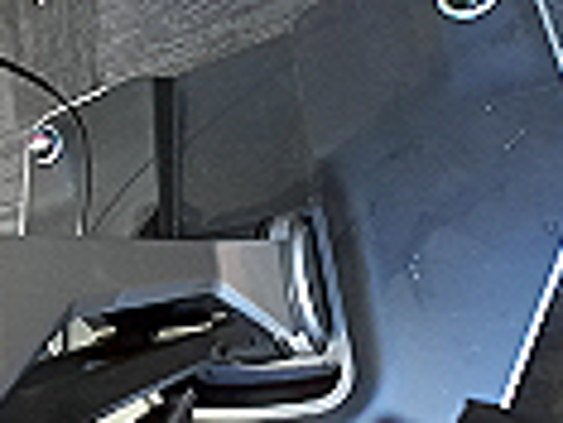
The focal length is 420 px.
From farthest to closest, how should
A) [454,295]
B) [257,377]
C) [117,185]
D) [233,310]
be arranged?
[117,185] → [257,377] → [454,295] → [233,310]

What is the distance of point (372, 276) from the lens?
39.1 centimetres

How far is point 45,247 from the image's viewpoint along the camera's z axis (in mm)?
138

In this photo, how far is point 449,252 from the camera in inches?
14.73

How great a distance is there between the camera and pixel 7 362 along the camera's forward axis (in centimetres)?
11.5

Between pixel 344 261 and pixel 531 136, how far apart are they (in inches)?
7.58

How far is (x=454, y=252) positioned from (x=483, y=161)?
0.278 feet

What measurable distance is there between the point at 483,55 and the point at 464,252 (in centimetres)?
18.4

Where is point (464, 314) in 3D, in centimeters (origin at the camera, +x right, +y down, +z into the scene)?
(15.2, 8.7, 36.0)

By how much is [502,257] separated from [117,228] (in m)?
0.408

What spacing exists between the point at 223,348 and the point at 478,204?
0.253 metres

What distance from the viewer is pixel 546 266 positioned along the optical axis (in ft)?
1.144

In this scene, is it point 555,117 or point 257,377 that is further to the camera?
point 257,377

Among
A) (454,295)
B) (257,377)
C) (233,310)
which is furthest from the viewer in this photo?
(257,377)

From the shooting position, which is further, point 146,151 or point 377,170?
point 146,151

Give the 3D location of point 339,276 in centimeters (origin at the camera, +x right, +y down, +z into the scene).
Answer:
(5.4, 6.1, 40.1)

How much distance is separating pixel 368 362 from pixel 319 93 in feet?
0.890

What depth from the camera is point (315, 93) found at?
45.0 centimetres

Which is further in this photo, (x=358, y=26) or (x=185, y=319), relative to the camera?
(x=358, y=26)

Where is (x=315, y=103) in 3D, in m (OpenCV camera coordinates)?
(0.035, -0.114, 0.448)

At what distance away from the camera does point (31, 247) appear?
0.438 ft

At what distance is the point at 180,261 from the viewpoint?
216mm

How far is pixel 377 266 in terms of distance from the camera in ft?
1.284
